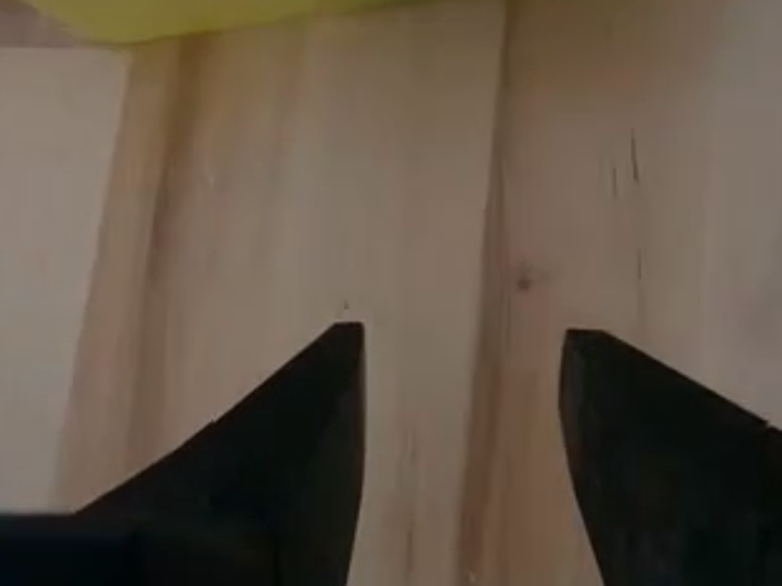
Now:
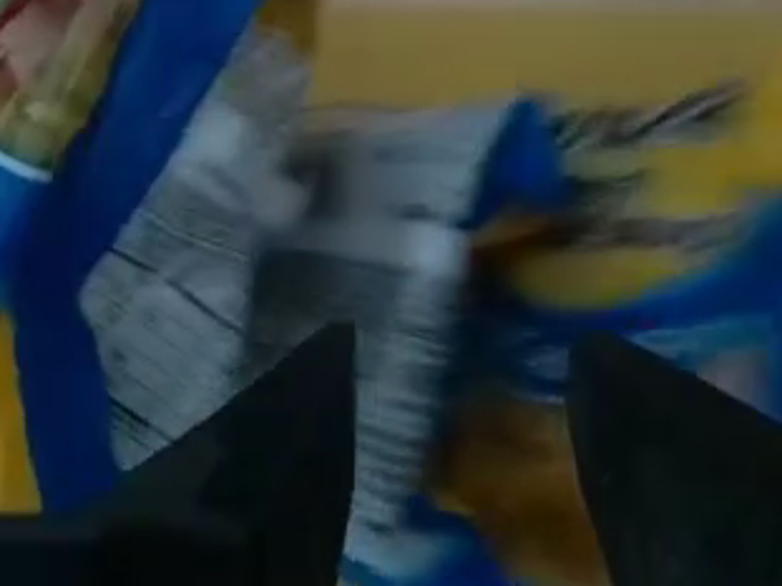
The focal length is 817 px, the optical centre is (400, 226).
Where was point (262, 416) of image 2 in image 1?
on the gripper
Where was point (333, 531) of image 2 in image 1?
on the gripper
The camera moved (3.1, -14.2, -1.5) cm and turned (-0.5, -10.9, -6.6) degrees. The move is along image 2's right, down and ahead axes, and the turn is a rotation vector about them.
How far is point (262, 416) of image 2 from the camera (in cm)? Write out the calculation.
Same point in image 1: it moves with the camera, so can't triangulate
Depth by eye: about 7.7 cm
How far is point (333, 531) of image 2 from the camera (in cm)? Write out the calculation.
Same point in image 1: it moves with the camera, so can't triangulate
Depth by eye: about 8.5 cm
